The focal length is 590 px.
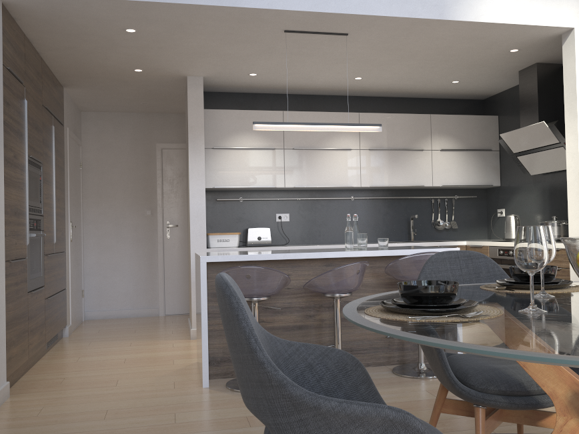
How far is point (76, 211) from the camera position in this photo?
6663 millimetres

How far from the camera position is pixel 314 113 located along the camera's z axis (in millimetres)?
6186

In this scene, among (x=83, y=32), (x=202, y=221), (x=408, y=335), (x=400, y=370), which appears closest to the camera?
(x=408, y=335)

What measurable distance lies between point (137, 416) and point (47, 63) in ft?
10.9

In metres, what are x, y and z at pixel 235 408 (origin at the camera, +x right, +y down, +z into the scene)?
(-0.31, 1.09, 3.36)

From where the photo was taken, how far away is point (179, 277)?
7.35 m

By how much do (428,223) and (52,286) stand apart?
4.00 m

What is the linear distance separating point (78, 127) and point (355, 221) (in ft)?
13.1

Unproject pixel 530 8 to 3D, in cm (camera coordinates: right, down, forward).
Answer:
(181, -156, 439)

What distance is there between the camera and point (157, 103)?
22.3ft

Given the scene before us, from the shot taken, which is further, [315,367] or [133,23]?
[133,23]

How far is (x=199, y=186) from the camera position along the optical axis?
565 cm

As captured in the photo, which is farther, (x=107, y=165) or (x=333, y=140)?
(x=107, y=165)

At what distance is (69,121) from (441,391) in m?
5.25

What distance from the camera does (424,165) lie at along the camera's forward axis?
6414 millimetres

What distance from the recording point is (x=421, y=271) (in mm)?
2505

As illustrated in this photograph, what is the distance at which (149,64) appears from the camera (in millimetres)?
5250

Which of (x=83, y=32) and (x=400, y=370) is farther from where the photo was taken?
(x=83, y=32)

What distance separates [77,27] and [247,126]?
2.12 m

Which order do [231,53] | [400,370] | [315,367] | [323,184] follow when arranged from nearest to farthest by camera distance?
1. [315,367]
2. [400,370]
3. [231,53]
4. [323,184]

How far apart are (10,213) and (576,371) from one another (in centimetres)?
342

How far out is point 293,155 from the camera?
613 cm

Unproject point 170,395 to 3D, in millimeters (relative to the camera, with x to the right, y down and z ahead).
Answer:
(-737, 1104, 3686)
